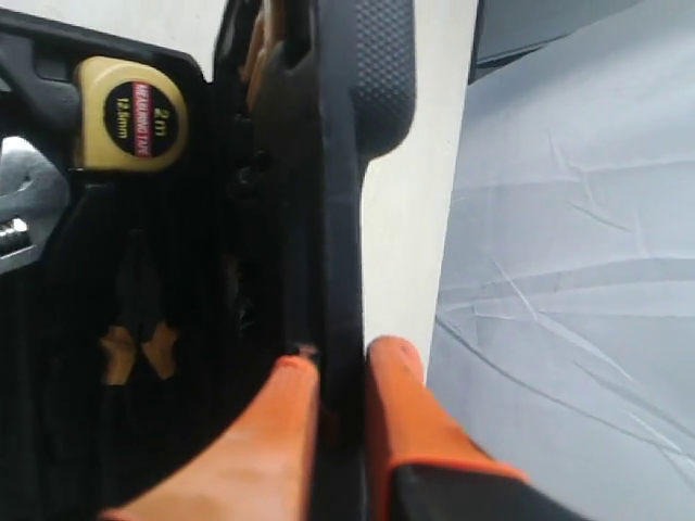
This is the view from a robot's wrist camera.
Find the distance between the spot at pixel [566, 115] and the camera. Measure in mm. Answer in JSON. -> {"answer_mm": 610}
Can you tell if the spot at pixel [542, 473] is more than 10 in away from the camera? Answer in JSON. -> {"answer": true}
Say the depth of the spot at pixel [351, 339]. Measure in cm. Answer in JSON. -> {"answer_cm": 11.0}
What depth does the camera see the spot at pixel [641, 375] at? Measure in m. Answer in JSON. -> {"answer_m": 0.497}
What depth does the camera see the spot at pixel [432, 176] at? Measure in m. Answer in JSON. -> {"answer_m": 0.551}
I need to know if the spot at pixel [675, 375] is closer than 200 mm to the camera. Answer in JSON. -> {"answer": false}
